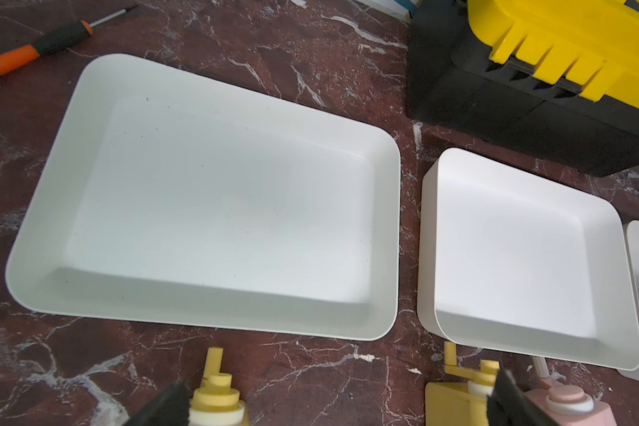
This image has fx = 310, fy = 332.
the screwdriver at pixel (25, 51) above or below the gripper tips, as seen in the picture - above
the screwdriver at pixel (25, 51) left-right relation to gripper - left
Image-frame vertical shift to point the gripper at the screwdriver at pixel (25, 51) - up
